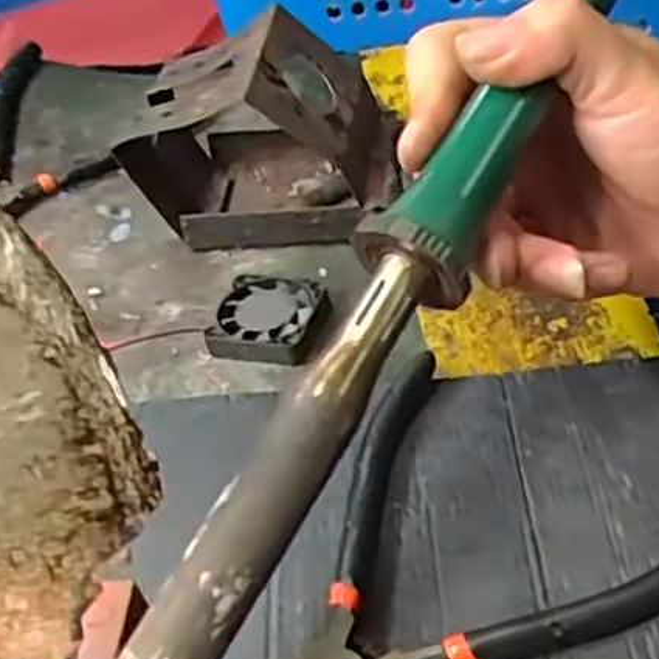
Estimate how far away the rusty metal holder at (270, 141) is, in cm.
40.6
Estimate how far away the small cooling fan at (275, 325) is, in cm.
37.1
